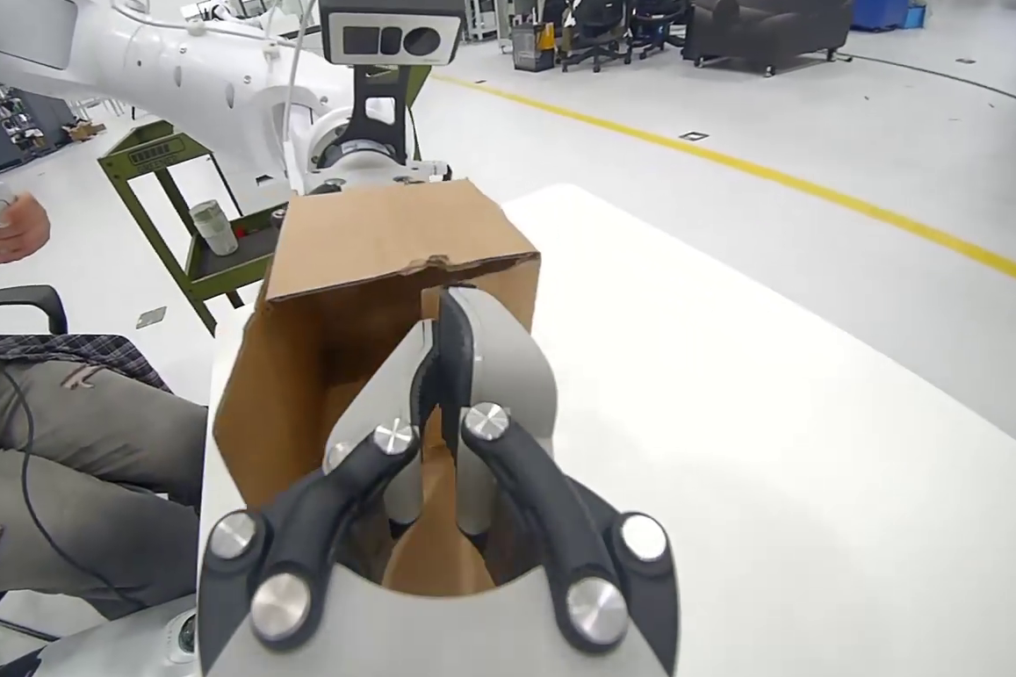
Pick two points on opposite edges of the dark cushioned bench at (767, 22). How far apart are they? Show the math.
Real span ~ 131.3 cm
Opposite edges: (687, 28), (852, 17)
Span in the image = sqrt((852 - 687)**2 + (28 - 17)**2) = 165 px
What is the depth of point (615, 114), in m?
2.960
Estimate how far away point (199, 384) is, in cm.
142.2
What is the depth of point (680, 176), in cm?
205.3
